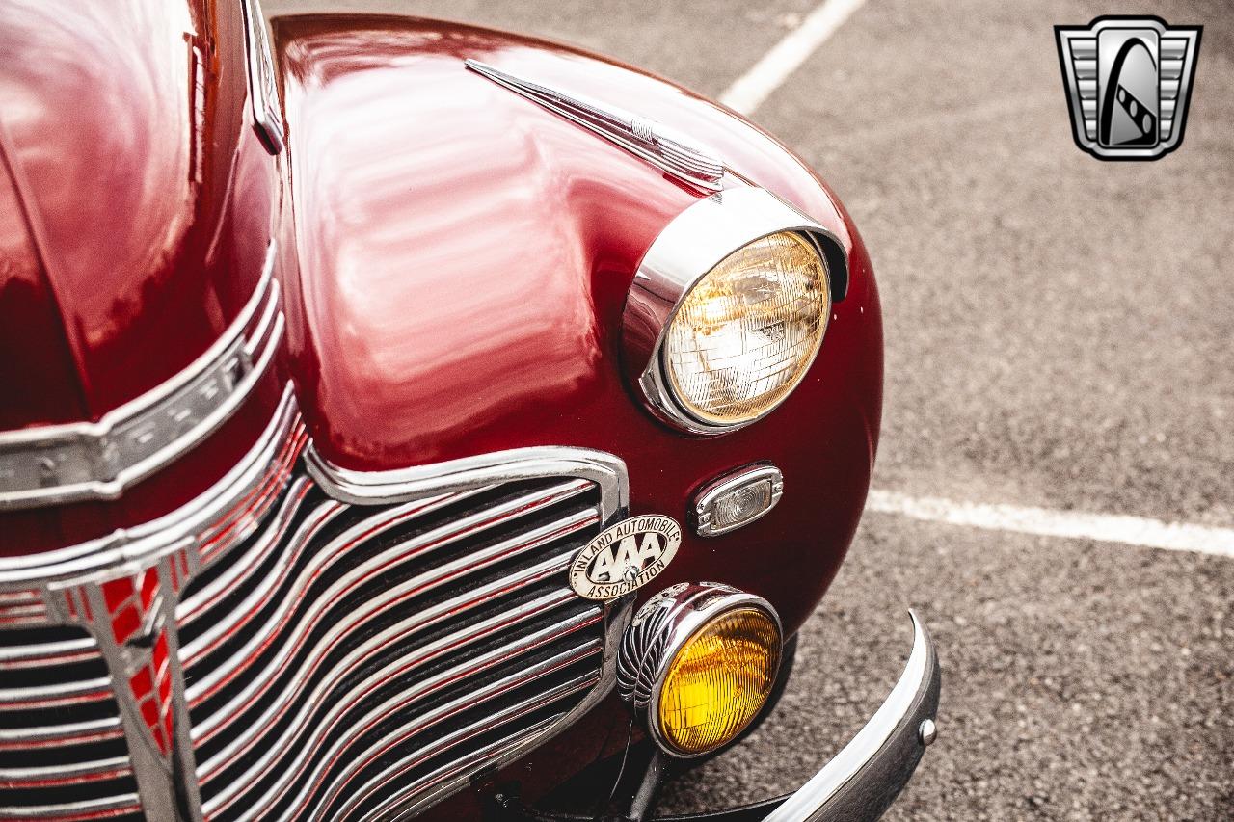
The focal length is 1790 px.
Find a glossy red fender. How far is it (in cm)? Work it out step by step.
Pixel: (538, 293)
Edges: (273, 27), (828, 576)
Span in pixels = sqrt((828 - 273)^2 + (576 - 27)^2) = 781 px
Physical span ≈ 74.0 cm
Depth = focal length * physical span / span in pixels = 1790 * 74.0 / 781 = 169.6 cm
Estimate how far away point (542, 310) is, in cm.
162.4
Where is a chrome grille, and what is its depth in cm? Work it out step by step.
Pixel: (386, 645)
Edges: (193, 733), (600, 518)
Span in pixels = sqrt((600 - 193)^2 + (733 - 518)^2) = 460 px
Physical span ≈ 40.6 cm
Depth = focal length * physical span / span in pixels = 1790 * 40.6 / 460 = 158.0 cm
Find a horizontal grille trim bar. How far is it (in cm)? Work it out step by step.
Pixel: (379, 713)
Edges: (205, 806), (598, 610)
Span in pixels = sqrt((598 - 205)^2 + (806 - 610)^2) = 439 px
Physical span ≈ 39.7 cm
Depth = focal length * physical span / span in pixels = 1790 * 39.7 / 439 = 161.9 cm
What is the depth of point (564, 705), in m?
1.72
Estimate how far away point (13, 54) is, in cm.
146.1
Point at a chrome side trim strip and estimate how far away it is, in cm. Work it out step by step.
Pixel: (472, 475)
Edges: (315, 478), (624, 470)
Span in pixels = sqrt((624 - 315)^2 + (478 - 470)^2) = 309 px
Physical span ≈ 26.9 cm
Depth = focal length * physical span / span in pixels = 1790 * 26.9 / 309 = 155.8 cm
